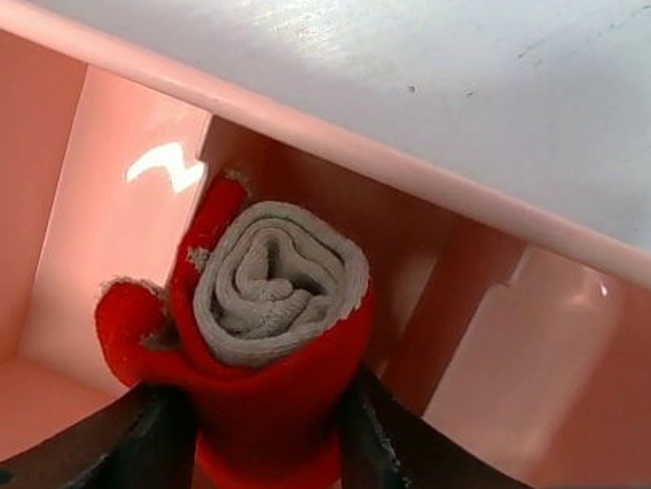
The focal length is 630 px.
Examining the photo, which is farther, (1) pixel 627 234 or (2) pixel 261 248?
(1) pixel 627 234

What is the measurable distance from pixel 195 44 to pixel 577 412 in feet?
0.519

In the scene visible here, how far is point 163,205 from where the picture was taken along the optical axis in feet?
0.630

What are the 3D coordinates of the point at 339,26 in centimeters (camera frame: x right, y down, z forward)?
(0.4, -5.9, 17.6)

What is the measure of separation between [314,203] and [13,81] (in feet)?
0.282

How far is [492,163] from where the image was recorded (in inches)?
7.06

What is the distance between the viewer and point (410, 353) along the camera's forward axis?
0.599 ft

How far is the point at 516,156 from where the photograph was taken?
0.179 metres

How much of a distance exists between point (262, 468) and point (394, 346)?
7.5cm

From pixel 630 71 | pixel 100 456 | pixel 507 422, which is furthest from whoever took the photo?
pixel 507 422

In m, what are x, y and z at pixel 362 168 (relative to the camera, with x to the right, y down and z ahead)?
(0.006, -0.012, 0.106)

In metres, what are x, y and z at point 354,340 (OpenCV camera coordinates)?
(0.005, 0.018, 0.121)

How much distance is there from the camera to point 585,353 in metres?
0.190

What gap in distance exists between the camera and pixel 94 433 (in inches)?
3.57

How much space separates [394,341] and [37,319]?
4.68 inches

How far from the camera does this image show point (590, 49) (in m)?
0.171

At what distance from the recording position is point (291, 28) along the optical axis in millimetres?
177

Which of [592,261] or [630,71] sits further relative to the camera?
[630,71]

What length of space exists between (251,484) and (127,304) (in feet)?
0.162

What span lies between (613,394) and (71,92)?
0.181 m

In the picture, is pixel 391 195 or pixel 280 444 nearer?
pixel 280 444

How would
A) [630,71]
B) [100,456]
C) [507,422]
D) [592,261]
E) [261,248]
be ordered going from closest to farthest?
[100,456] → [592,261] → [261,248] → [630,71] → [507,422]

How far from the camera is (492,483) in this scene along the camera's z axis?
0.075 meters
